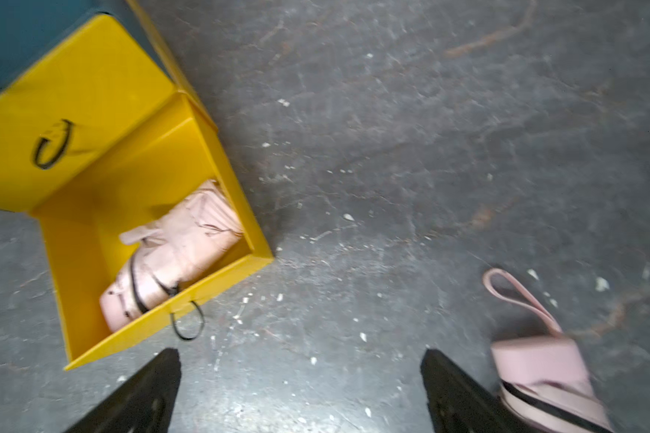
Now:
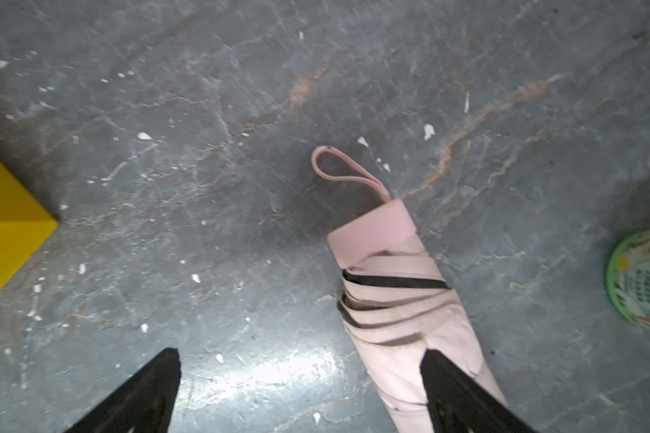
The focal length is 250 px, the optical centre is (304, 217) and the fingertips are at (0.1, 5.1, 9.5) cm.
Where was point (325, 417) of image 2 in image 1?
out of view
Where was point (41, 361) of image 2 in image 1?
[233, 354]
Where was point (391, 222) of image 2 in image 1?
[566, 359]
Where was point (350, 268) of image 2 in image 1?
[518, 384]
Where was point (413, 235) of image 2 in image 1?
[585, 378]
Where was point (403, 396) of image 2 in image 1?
out of view
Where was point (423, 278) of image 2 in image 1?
[597, 424]
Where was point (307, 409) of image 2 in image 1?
out of view
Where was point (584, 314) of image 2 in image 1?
out of view
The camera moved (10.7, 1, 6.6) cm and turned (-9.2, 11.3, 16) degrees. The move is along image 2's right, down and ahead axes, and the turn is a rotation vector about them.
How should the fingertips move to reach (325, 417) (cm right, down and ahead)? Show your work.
Same point in image 1: out of view, so can't triangulate
Depth by eye ≈ 17.8 cm
Right of the camera ≈ 1.5 cm
Down from the camera ≈ 13.3 cm
From the fingertips = (right, down, depth) - fingertips = (1.5, 13.3, 17.8) - (0.1, 5.1, 9.5) = (1.4, 8.2, 8.3) cm
Would closing now pinch that exact spot? no
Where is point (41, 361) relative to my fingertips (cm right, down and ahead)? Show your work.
Same point in image 1: (233, 354)
Lens distortion: small
With the camera's turn undone = (233, 354) rotated by (9.2, -11.3, -16) degrees = (220, 333)
Parallax in x = 220 - 41 = 179 px
Pixels from centre = 220 - 304 = -84 px
Depth = (focal length · move right - pixels from centre · move ahead) / parallax = (250 · 10.7 - (-84) · 6.6) / 179 = (2675 - (-554.4)) / 179 = 3229.4 / 179 = 18.0 cm
Right of the camera ≈ -19.0 cm
Down from the camera ≈ 9.7 cm
From the fingertips = (right, down, depth) - fingertips = (-19.0, 9.7, 18.0) - (0.1, 5.1, 9.5) = (-19.1, 4.6, 8.5) cm
Would closing now pinch that exact spot? no
